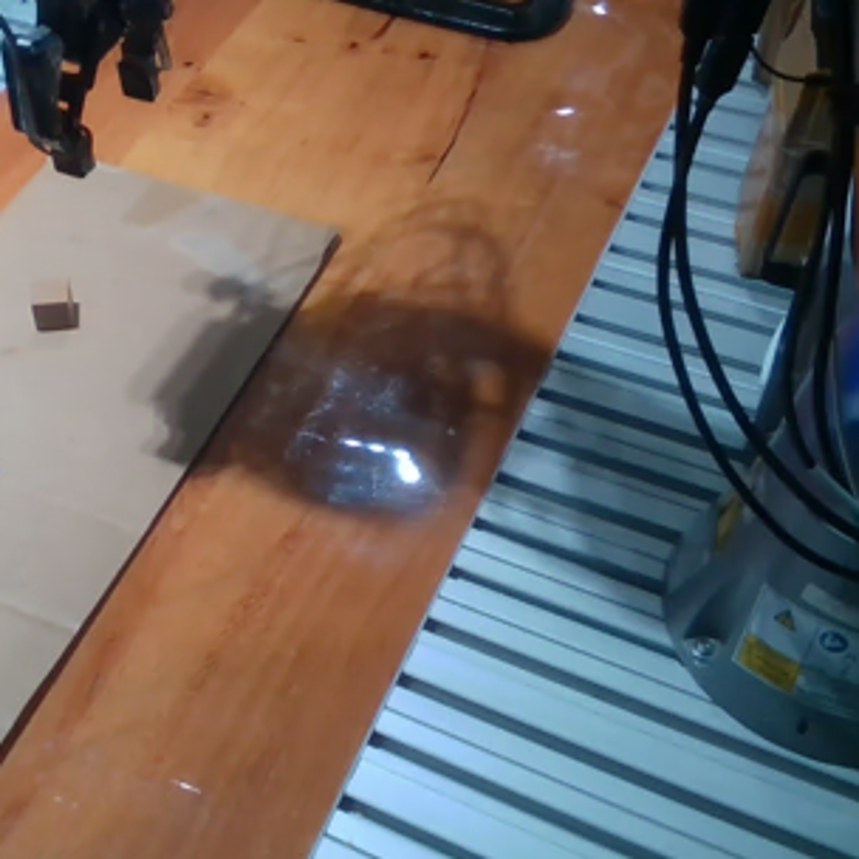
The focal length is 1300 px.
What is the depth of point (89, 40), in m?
0.765
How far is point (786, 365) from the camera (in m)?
0.719
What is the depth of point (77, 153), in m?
0.802
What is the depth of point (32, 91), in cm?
74.7
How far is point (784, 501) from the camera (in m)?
0.695
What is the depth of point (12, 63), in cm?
74.1
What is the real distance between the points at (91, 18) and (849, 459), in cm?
48.8
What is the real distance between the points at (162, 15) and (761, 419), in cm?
44.6
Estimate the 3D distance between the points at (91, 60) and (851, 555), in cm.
50.4
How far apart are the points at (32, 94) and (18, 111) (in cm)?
1.9
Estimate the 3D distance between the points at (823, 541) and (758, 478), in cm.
5.1
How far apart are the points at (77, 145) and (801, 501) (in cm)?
46.4
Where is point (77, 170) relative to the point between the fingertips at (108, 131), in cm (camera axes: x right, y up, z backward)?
-1.5, -3.2, 3.4
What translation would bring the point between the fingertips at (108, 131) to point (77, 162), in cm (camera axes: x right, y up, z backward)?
-1.4, -2.7, 3.9
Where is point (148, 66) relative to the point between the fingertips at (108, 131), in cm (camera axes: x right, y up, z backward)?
2.5, 4.3, -0.4
